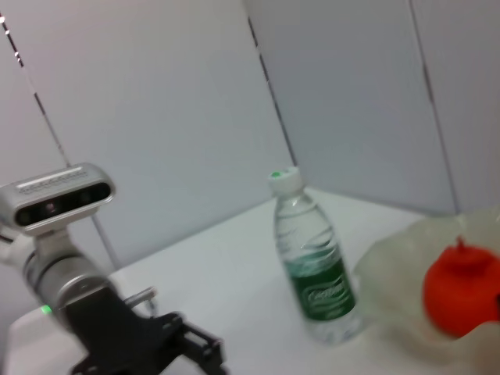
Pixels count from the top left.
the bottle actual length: 0.177 m
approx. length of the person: not in this picture
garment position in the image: not in view
